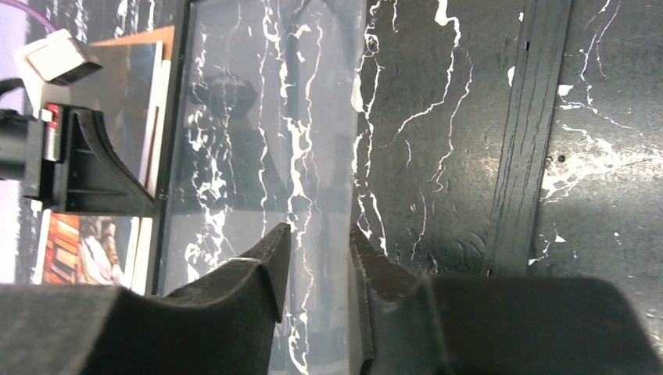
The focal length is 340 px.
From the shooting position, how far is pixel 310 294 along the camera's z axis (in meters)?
0.251

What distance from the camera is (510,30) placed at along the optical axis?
0.182 meters

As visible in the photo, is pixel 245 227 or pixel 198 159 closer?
pixel 245 227

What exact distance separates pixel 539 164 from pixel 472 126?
4.0 centimetres

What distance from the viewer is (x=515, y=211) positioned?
0.177 m

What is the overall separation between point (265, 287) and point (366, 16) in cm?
20.0

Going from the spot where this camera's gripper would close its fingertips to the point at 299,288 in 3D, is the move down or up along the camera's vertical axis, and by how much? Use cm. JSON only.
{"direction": "down", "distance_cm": 5.6}

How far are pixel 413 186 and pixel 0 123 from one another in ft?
1.150

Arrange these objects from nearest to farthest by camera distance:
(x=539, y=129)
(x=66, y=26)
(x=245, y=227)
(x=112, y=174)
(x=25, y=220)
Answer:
(x=539, y=129)
(x=245, y=227)
(x=112, y=174)
(x=66, y=26)
(x=25, y=220)

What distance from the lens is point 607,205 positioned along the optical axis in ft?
0.513

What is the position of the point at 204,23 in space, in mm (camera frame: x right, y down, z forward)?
(-127, -167, 336)

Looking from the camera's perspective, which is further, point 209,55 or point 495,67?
point 209,55

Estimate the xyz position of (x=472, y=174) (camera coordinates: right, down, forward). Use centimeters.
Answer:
(7.9, -0.9, 19.0)

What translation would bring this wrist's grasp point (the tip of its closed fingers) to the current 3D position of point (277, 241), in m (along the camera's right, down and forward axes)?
(-0.013, 0.001, -0.023)

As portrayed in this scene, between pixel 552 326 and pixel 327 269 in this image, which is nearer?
pixel 552 326

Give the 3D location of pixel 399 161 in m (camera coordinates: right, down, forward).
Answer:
(0.043, -0.019, 0.216)

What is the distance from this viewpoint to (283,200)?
26.9cm

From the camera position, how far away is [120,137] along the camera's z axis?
0.419m

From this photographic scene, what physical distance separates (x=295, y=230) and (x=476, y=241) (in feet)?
0.428

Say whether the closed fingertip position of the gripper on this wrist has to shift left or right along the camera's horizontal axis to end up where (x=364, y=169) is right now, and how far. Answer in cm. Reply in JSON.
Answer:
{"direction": "right", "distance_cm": 3.0}

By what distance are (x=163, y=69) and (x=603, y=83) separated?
386 mm

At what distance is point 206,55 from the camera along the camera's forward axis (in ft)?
1.089

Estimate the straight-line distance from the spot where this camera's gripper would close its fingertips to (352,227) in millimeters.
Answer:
87

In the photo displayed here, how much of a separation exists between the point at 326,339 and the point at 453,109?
17.7 centimetres

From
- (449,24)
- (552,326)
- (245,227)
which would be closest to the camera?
(552,326)

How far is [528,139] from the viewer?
0.575 ft

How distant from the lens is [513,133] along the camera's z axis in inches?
7.06
